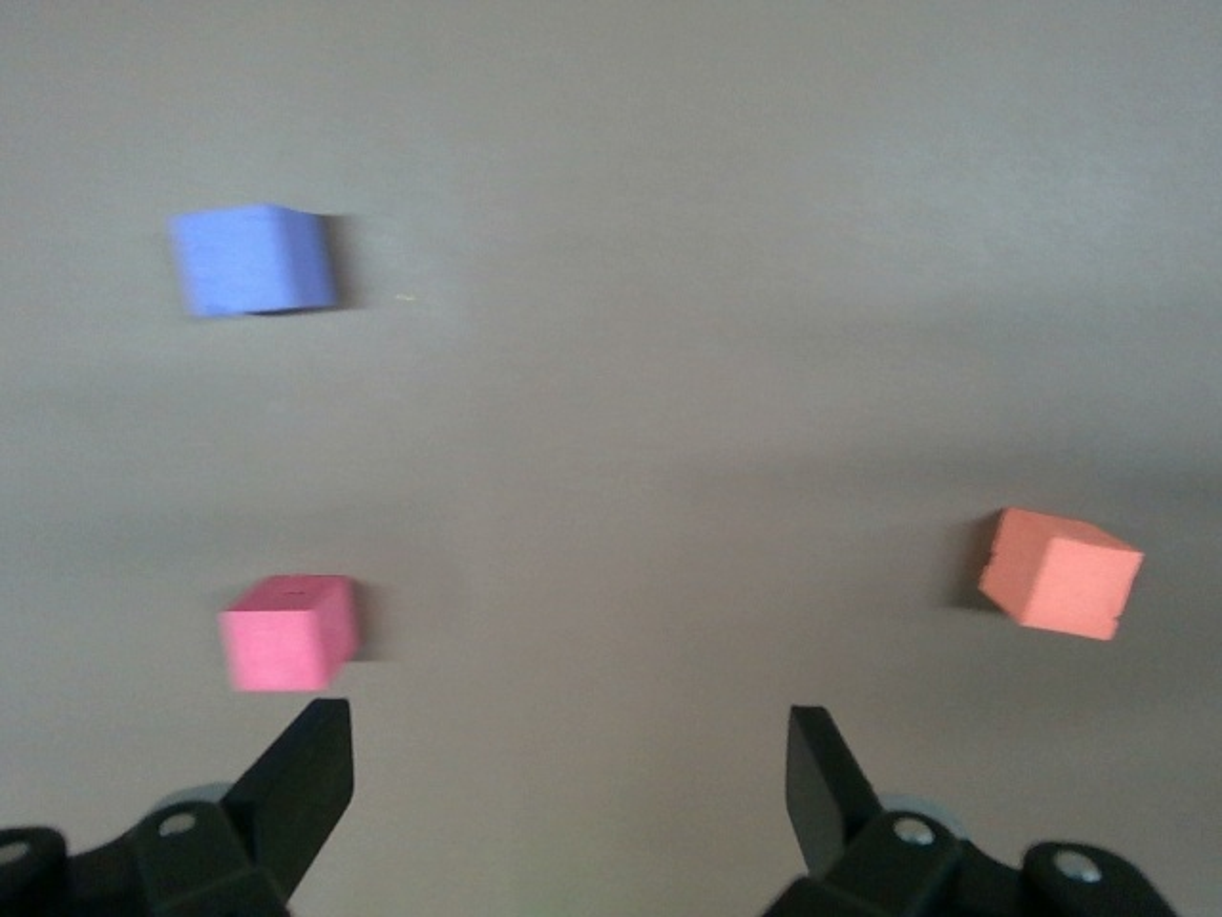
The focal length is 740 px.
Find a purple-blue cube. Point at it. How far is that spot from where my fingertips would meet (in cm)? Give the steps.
Where the fingertips would meet: at (570, 746), depth ≈ 16.4 cm
Purple-blue cube: at (254, 260), depth ≈ 43.1 cm
Ahead = object depth - fingertip depth = 43.1 - 16.4 = 26.7 cm
Right of the fingertips ≈ -20.2 cm
Down from the fingertips ≈ -18.3 cm
Distance = √(ahead² + right² + down²) = √(26.7² + (-20.2)² + (-18.3)²) = 38.2 cm
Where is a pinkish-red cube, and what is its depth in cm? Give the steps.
Location: (289, 633)
Edge pixels: (222, 634), (359, 634)
Span in pixels = 359 - 222 = 137 px
Physical span ≈ 9.3 cm
Distance = focal length × physical span / span in pixels = 740 × 9.3 / 137 = 50.2 cm
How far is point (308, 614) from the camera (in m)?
0.49
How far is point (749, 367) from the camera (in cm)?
49.4
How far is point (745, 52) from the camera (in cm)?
44.7
